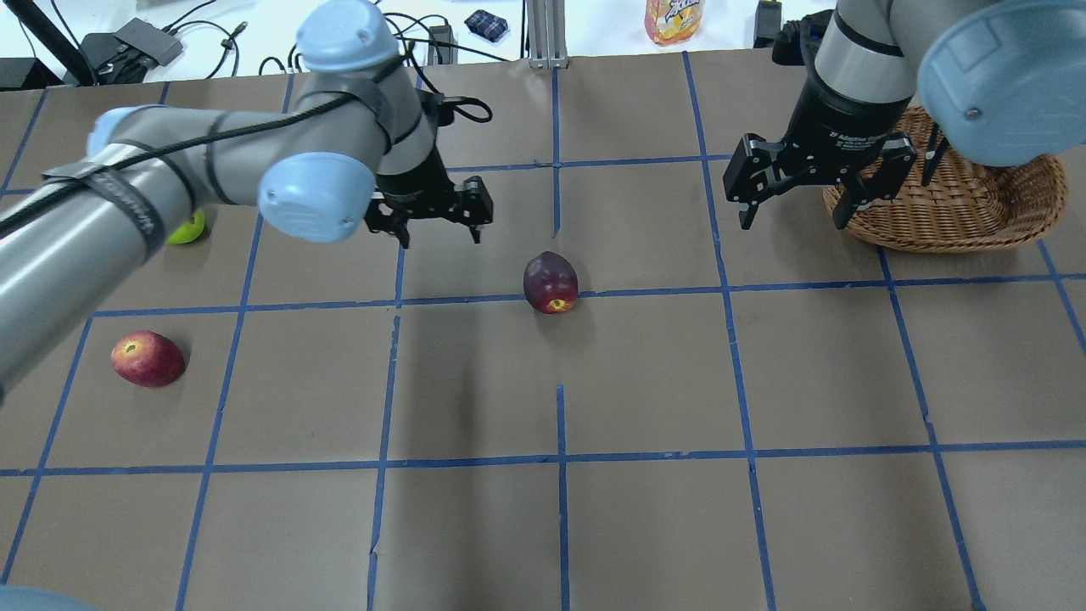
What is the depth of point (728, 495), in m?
0.754
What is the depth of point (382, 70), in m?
0.485
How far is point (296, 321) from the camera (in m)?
0.894
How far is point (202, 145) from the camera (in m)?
0.445
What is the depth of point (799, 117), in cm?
46.9
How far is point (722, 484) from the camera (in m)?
0.763
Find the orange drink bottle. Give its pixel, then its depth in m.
(667, 22), 1.147 m
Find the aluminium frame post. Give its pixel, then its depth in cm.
(545, 19), 97.3 cm
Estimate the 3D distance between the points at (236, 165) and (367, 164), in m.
0.096
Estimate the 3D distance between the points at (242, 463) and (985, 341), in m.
1.036
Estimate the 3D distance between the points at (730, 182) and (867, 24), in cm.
18.0
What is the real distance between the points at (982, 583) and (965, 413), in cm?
20.5
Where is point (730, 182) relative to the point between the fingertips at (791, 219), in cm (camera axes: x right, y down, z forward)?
-7.4, -2.8, -4.2
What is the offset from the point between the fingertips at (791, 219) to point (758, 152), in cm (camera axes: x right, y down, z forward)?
-6.5, -4.3, -9.1
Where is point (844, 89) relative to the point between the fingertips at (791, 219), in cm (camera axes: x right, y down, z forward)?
-3.1, -6.8, -16.6
